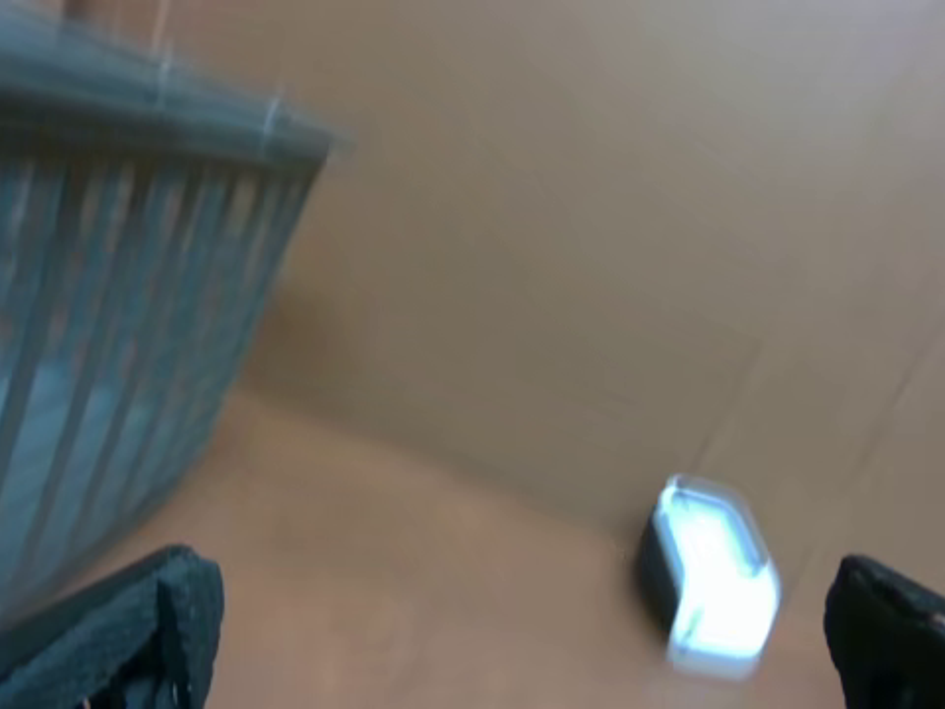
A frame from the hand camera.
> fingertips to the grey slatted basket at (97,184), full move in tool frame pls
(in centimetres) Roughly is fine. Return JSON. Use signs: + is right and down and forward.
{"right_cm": -13, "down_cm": -3, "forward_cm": 13}
